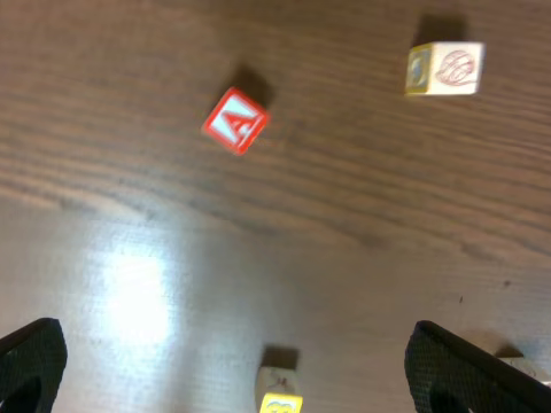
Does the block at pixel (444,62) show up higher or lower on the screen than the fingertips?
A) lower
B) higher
B
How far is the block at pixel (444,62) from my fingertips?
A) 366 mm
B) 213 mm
B
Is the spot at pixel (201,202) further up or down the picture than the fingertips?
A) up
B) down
A
